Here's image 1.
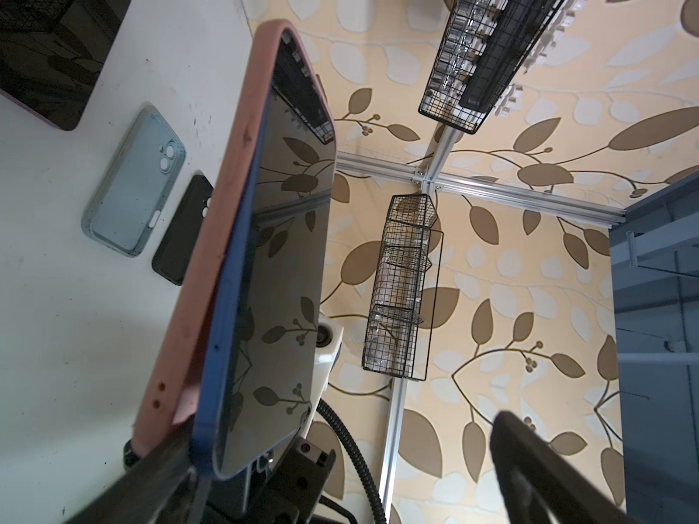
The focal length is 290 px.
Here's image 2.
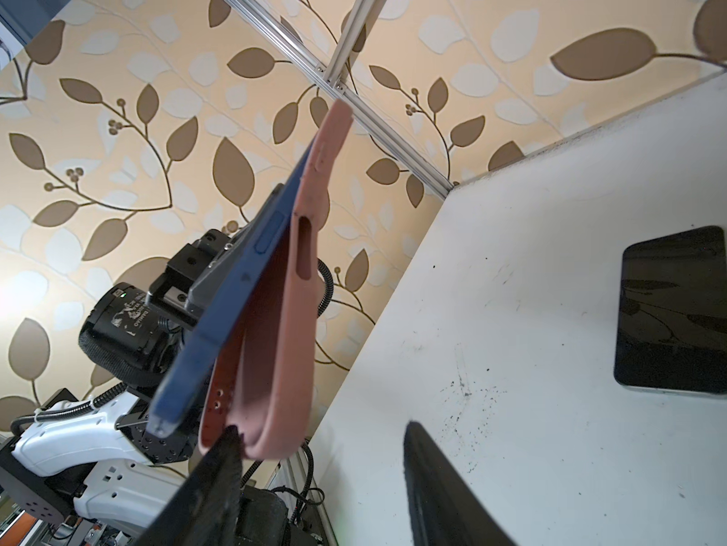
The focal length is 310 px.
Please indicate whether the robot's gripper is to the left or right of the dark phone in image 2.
Left
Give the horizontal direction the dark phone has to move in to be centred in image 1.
Right
